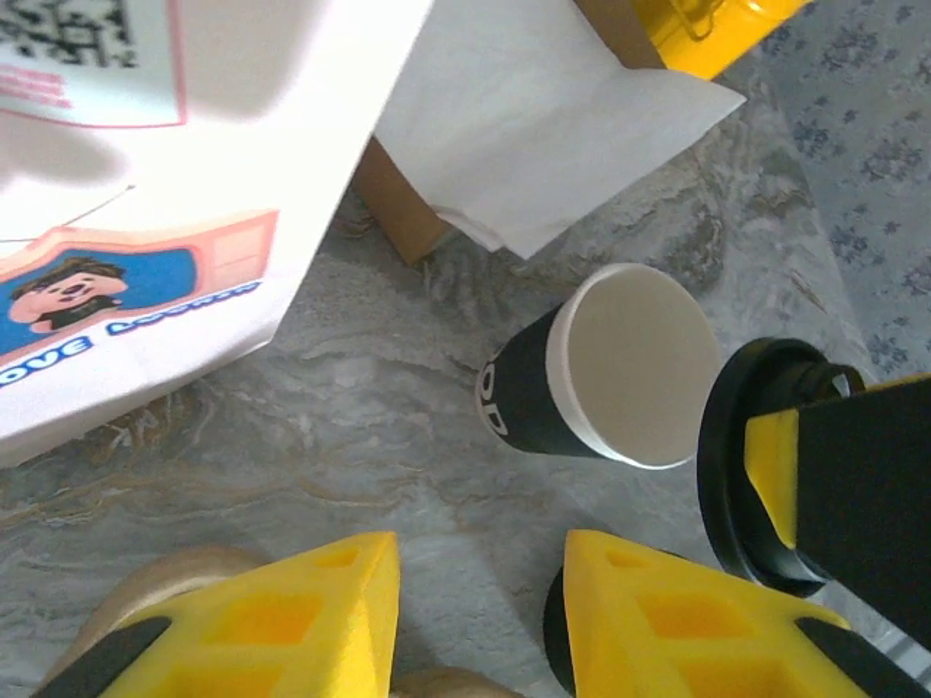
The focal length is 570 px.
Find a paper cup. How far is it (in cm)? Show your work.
Position in the image: (568, 407)
Endpoints: (587, 455), (614, 265)
Apparent span = √((614 − 587)² + (455 − 265)²) = 192 px
Physical span ≈ 8.2 cm
Distance from the camera = focal length × physical span ÷ apparent span = 570 × 8.2 ÷ 192 = 24.3 cm
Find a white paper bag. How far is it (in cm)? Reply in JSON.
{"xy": [182, 138], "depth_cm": 8.5}
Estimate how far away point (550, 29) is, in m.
0.375
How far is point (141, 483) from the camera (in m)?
0.248
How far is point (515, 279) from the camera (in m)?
0.355
